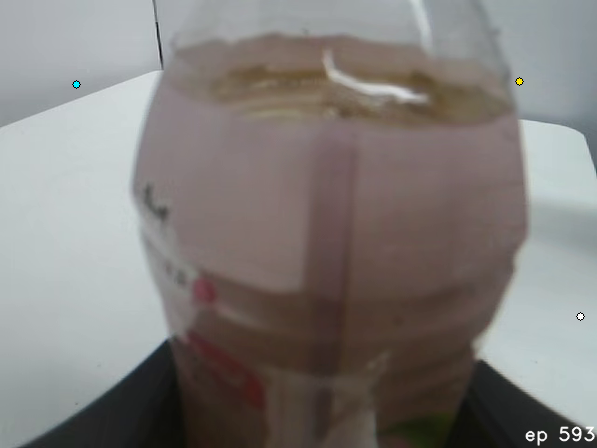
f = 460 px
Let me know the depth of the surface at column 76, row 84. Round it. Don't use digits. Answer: Fifty-four centimetres.
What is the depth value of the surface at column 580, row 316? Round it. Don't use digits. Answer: Twenty-four centimetres.
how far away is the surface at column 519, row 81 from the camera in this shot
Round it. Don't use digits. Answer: Forty-seven centimetres.
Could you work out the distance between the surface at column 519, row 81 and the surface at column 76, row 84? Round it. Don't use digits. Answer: Forty-nine centimetres.
